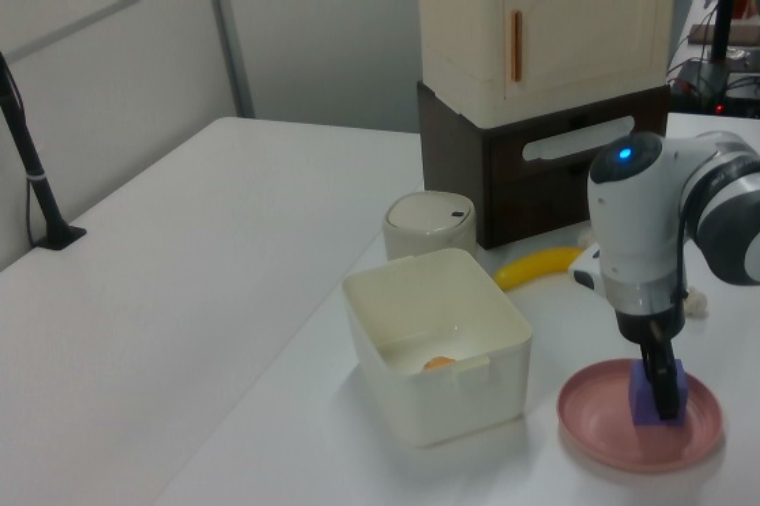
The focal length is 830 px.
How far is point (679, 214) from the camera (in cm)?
83.2
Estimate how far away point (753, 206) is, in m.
0.732
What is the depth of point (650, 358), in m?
0.930
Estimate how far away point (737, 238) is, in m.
0.739
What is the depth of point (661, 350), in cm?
92.2
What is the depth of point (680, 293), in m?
0.868
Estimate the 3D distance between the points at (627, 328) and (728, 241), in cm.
19.8
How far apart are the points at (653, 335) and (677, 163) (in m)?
0.201
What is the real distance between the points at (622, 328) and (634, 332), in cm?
2.0
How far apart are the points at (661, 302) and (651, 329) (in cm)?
4.4
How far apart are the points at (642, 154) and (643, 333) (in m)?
0.215
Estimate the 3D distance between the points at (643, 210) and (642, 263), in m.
0.066
